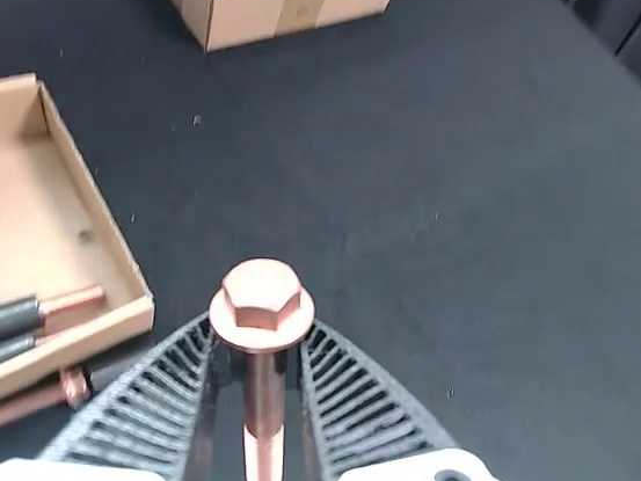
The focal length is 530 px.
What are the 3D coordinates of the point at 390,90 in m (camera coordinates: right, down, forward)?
(0.058, -0.125, 0.442)

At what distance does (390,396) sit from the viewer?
9.5 cm

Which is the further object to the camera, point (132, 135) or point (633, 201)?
point (633, 201)

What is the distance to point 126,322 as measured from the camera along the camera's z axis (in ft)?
0.806

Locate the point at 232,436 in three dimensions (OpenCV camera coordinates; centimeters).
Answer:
(-4.6, 10.2, 27.6)

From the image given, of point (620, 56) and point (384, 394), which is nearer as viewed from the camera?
point (384, 394)

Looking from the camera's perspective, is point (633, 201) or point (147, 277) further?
point (633, 201)

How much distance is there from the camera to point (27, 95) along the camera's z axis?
291 millimetres

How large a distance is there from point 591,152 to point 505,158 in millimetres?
100

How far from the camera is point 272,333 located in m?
0.111

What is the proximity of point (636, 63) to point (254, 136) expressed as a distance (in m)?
0.923

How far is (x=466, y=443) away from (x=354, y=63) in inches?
11.90

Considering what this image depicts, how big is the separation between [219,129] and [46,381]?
194mm

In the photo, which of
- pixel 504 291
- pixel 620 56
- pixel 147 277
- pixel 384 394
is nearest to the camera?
pixel 384 394

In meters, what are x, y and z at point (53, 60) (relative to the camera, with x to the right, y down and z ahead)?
(-0.175, -0.118, 0.341)

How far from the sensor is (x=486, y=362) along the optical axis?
0.348 metres

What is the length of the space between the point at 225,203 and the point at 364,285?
10.5cm

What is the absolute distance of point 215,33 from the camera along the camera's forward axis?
1.233 feet

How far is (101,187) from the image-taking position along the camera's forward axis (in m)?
0.313

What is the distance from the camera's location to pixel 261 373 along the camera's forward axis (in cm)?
11.7

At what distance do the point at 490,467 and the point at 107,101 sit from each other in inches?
12.96

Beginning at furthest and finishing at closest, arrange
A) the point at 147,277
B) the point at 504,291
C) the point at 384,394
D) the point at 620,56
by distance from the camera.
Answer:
the point at 620,56, the point at 504,291, the point at 147,277, the point at 384,394

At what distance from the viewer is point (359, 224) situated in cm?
36.7
